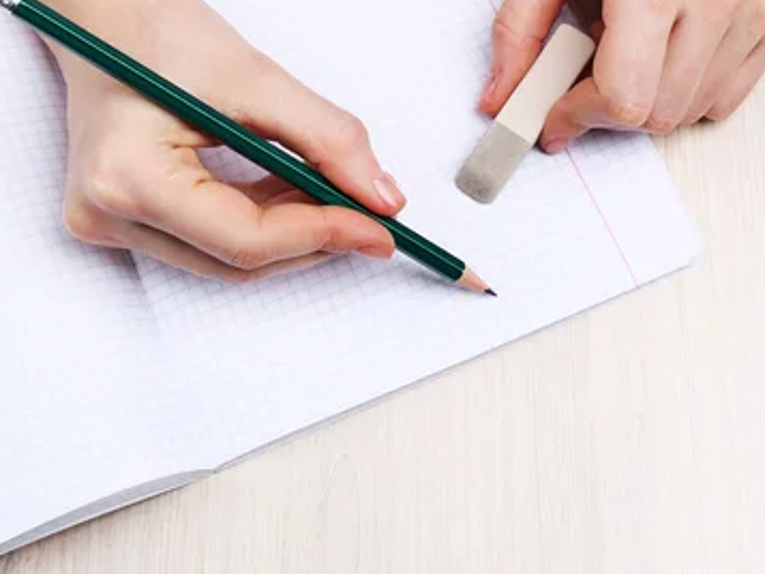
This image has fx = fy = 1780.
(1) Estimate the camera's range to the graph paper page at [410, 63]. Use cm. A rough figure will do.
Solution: 59 cm.
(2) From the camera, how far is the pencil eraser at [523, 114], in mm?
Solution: 564 mm.
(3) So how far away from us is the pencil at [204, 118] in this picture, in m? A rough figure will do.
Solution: 0.52 m.
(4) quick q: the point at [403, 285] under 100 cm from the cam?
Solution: Yes.
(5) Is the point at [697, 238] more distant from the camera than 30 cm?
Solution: Yes.
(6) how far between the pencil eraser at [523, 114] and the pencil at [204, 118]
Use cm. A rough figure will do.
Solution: 11 cm.
